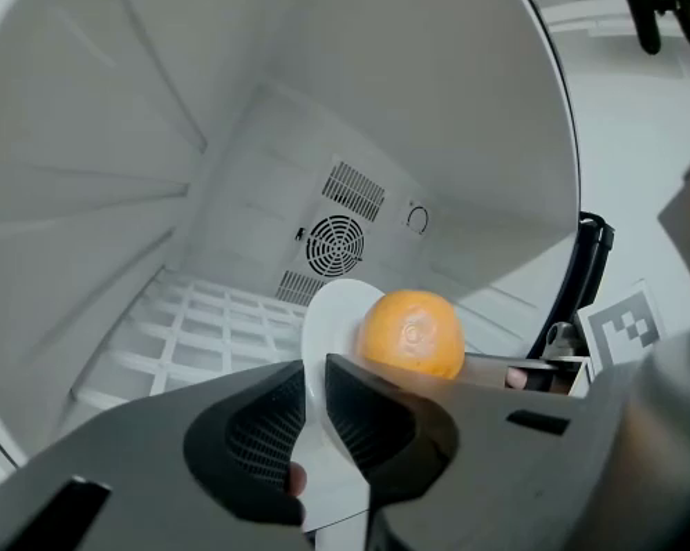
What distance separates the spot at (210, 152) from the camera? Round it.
Roughly 15cm.

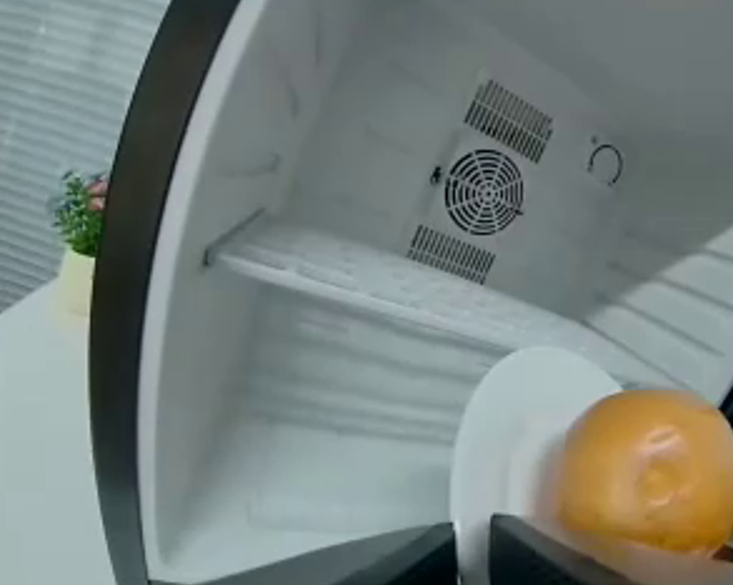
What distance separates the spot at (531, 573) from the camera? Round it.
Roughly 7cm.

